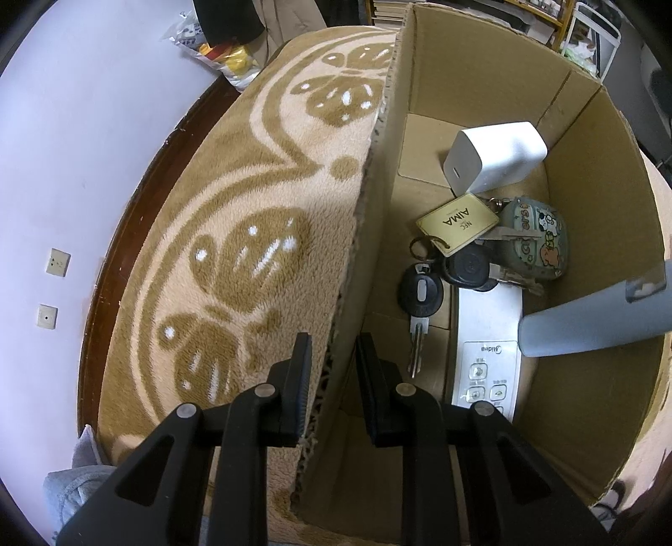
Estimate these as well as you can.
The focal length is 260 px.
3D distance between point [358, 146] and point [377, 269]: 10.9 centimeters
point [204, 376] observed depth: 18.1 centimeters
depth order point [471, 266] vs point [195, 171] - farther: point [195, 171]
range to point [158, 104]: 62.8 centimeters
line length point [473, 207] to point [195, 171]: 26.6 centimeters
